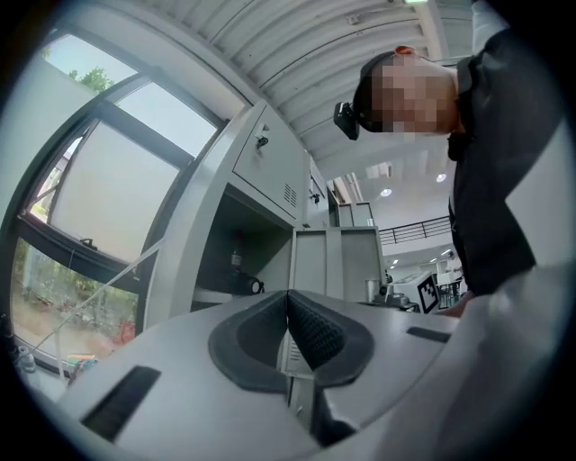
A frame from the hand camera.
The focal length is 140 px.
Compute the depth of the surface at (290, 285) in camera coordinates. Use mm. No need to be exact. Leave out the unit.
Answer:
365
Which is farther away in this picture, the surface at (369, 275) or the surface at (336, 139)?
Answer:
surface at (336, 139)
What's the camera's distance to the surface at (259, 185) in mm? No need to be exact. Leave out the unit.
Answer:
331
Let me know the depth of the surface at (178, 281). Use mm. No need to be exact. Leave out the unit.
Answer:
152
